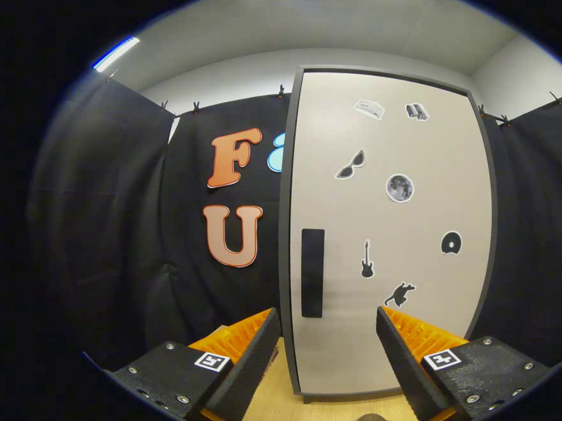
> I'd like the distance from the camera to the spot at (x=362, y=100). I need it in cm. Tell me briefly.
The distance from the camera to the spot at (x=362, y=100) is 27.5 centimetres.
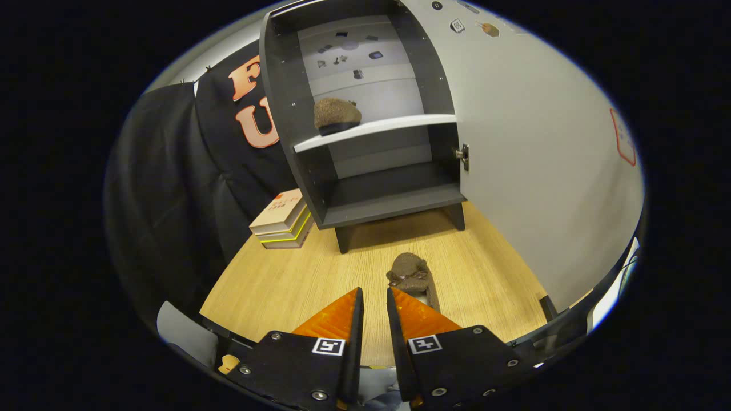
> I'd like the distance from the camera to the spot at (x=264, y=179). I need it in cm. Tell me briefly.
The distance from the camera to the spot at (x=264, y=179) is 81.5 centimetres.
